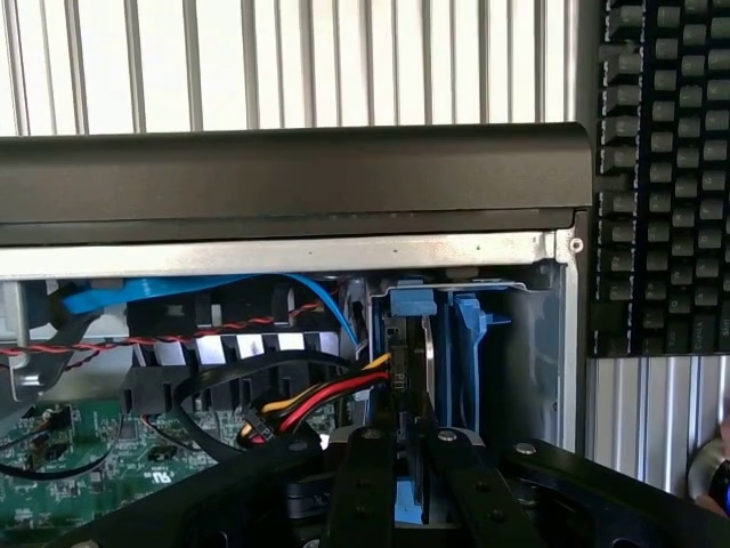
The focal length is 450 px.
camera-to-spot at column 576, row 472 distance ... 3.6 in
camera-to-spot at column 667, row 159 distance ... 11.4 in
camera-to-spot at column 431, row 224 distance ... 5.9 in
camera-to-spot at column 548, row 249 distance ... 6.0 in
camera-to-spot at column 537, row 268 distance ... 6.6 in
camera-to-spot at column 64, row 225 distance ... 5.8 in
